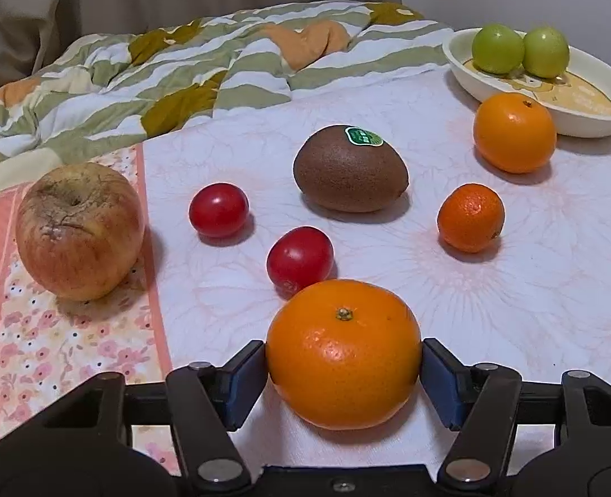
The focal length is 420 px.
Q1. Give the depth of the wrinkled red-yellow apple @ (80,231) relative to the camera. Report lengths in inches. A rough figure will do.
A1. Looking through the camera, the wrinkled red-yellow apple @ (80,231) is about 7 inches away.

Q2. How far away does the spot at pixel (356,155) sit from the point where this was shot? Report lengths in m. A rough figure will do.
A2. In this image, the depth of the spot at pixel (356,155) is roughly 0.22 metres.

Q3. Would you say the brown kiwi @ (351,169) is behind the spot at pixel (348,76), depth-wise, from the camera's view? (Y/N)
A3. N

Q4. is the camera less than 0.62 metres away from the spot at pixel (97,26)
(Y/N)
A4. N

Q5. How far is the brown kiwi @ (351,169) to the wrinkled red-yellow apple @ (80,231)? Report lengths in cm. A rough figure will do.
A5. From the brown kiwi @ (351,169) to the wrinkled red-yellow apple @ (80,231) it is 14 centimetres.

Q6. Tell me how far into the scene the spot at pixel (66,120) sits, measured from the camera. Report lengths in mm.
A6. The depth of the spot at pixel (66,120) is 738 millimetres.

